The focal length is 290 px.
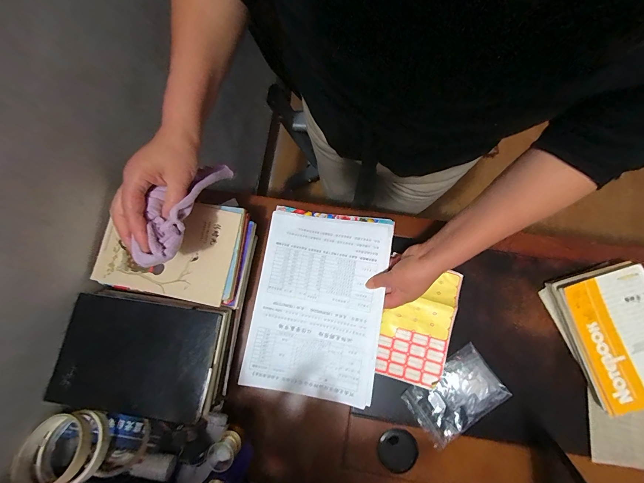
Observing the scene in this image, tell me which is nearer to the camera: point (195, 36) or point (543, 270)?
point (195, 36)

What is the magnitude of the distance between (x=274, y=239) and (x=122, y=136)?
28.7 centimetres

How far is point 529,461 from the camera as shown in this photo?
46.3cm

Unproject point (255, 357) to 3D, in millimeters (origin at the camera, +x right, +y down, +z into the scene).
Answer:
(-110, 192, 481)

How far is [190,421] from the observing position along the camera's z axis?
376mm

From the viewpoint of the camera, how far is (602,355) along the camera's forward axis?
1.481ft

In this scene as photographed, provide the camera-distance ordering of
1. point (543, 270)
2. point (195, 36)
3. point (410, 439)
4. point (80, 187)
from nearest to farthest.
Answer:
1. point (195, 36)
2. point (80, 187)
3. point (410, 439)
4. point (543, 270)

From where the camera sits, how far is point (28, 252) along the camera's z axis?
0.34 m

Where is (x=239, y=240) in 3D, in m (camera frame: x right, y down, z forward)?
(-0.124, -0.001, 0.434)

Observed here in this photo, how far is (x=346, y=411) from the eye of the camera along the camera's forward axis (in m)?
0.48

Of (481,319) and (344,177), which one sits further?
(344,177)

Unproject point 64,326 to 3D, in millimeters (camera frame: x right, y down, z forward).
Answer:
(-348, 115, 391)

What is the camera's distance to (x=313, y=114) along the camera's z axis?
0.45 metres

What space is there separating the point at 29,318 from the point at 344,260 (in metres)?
0.43

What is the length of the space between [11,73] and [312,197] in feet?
3.55

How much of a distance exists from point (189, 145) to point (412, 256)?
335 mm

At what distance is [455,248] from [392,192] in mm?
303

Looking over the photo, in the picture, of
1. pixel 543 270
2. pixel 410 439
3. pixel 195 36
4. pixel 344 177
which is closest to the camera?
pixel 195 36

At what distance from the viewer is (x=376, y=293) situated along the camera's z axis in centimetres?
48.5

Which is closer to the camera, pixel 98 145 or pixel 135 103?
pixel 98 145

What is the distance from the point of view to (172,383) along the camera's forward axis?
1.273ft

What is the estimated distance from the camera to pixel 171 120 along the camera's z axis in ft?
1.12

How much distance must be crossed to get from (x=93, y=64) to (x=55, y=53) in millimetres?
56
